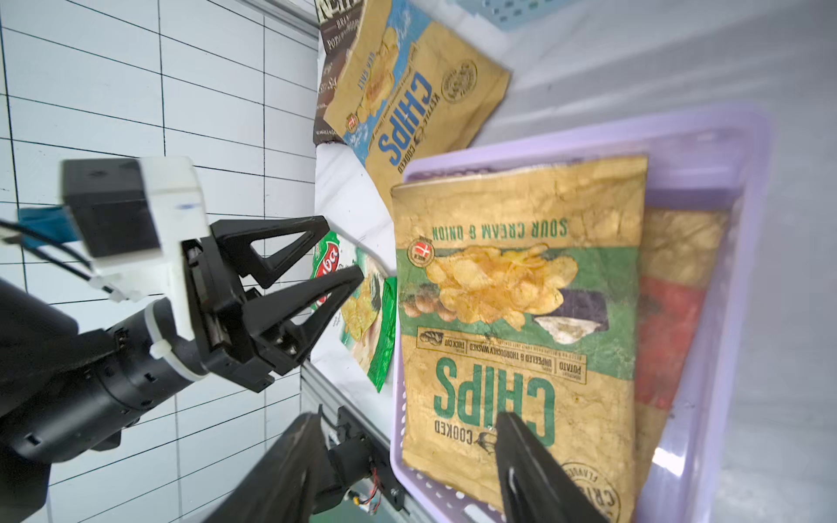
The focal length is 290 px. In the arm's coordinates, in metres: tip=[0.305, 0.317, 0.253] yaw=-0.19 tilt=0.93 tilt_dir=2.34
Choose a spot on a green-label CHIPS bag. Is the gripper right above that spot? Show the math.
Green-label CHIPS bag: at (515, 246)
Going straight down, the gripper lands at: (578, 344)
Error right in the image ~ -0.036 m
Error up in the image ~ 0.064 m
Image right, in the arm's axes = (cos(yaw), sin(yaw)) = (cos(-0.19), sin(-0.19)) = (0.982, -0.189)
Image up, in the arm's axes = (-sin(yaw), cos(yaw)) = (0.189, 0.982)
Move = error right * image right + error up * image up = -0.036 * (0.982, -0.189) + 0.064 * (0.189, 0.982) = (-0.023, 0.070) m
Goal = tip + move = (0.305, 0.317) + (-0.023, 0.070) = (0.282, 0.387) m
Length of the move = sqrt((-0.023)**2 + 0.070**2) = 0.074 m
Lined up (within 0.02 m)? 0.074 >= 0.02, so no
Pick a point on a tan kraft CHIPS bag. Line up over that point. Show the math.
Tan kraft CHIPS bag: at (420, 89)
Going straight down, the gripper lands at: (578, 344)
Error right in the image ~ -0.202 m
Error up in the image ~ 0.267 m
Image right, in the arm's axes = (cos(yaw), sin(yaw)) = (cos(-0.19), sin(-0.19)) = (0.982, -0.189)
Image up, in the arm's axes = (-sin(yaw), cos(yaw)) = (0.189, 0.982)
Move = error right * image right + error up * image up = -0.202 * (0.982, -0.189) + 0.267 * (0.189, 0.982) = (-0.148, 0.300) m
Goal = tip + move = (0.305, 0.317) + (-0.148, 0.300) = (0.157, 0.617) m
Length of the move = sqrt((-0.148)**2 + 0.300**2) = 0.335 m
Already lined up (within 0.02 m)? 0.335 >= 0.02, so no
